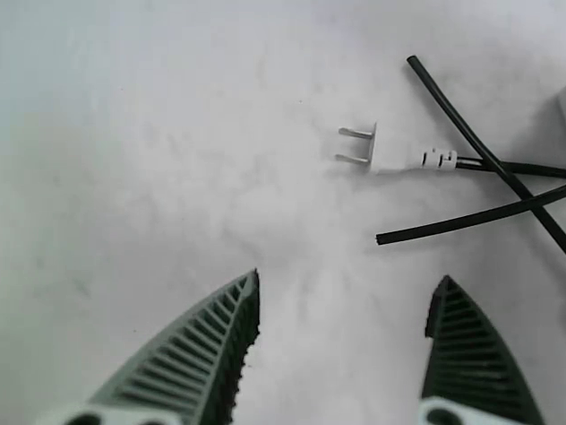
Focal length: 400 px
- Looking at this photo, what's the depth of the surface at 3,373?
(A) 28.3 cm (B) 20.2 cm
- B
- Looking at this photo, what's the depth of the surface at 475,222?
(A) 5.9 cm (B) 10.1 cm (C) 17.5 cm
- C
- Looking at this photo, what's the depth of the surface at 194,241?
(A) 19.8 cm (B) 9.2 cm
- A
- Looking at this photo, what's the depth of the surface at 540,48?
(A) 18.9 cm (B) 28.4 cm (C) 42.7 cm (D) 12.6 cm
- A
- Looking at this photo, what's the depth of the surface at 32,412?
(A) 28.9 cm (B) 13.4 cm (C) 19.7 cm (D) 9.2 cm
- C
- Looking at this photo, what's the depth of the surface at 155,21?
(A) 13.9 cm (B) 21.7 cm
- B
